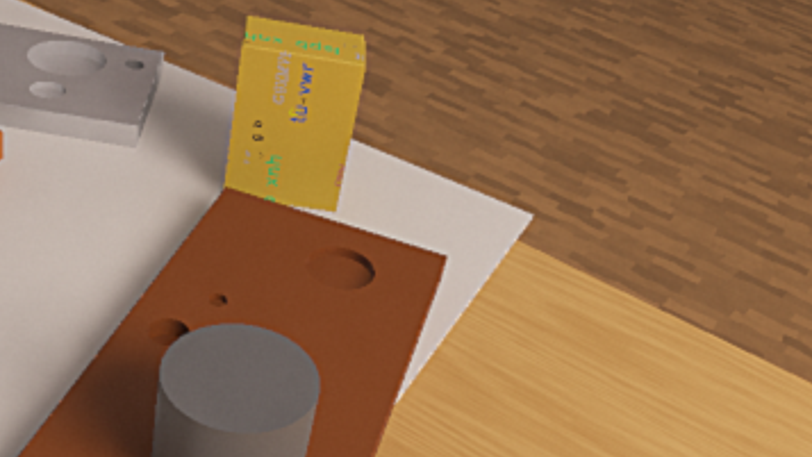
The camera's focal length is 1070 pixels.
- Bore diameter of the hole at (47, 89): 2 centimetres
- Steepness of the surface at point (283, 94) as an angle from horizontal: 90°
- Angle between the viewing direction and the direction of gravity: 57°
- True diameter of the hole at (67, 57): 4 centimetres
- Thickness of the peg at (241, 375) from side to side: 5 centimetres
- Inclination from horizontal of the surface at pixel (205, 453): 90°
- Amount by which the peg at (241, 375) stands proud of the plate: 4 centimetres
